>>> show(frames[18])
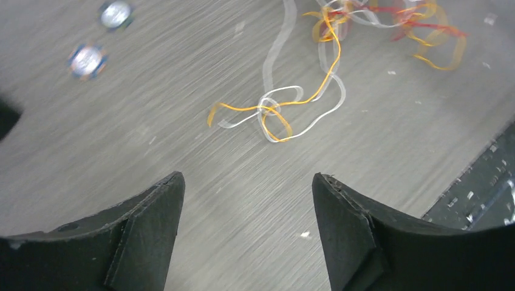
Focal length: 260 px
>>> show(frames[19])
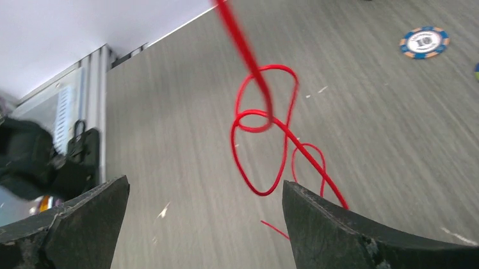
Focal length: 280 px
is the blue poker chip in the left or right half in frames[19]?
Right
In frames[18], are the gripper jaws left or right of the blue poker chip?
Right
